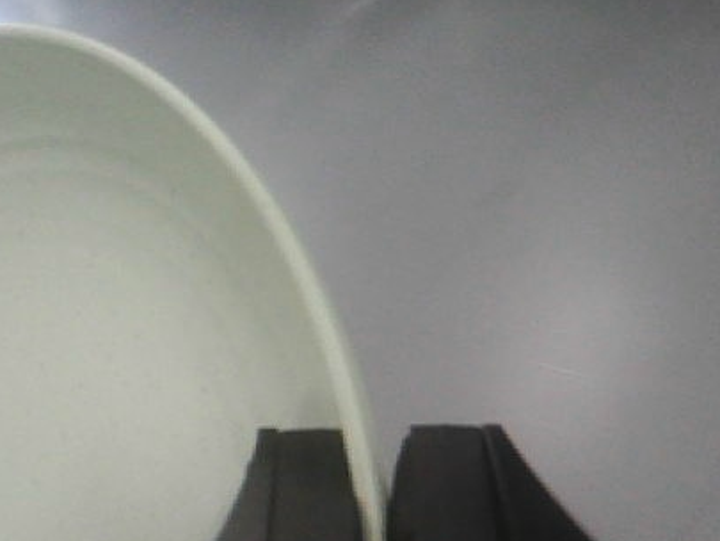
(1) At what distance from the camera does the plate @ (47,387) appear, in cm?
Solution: That's 17.2 centimeters.
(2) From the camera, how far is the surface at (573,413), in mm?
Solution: Looks like 1276 millimeters.
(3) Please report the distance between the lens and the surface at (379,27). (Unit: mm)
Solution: Approximately 2323 millimeters.
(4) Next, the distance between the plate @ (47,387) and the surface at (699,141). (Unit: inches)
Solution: They're about 63.8 inches apart.
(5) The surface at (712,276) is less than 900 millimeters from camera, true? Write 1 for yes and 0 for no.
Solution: 0
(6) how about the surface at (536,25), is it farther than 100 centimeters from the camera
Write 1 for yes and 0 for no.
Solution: 1
